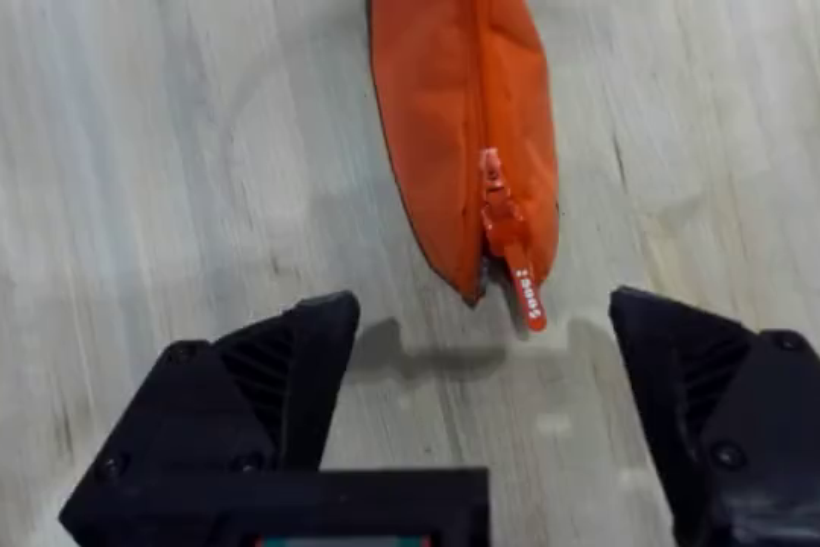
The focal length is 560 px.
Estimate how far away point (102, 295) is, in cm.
30.5
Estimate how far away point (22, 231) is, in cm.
30.4
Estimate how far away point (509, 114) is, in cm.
23.8
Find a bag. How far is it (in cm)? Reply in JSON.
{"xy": [459, 53], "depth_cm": 24.2}
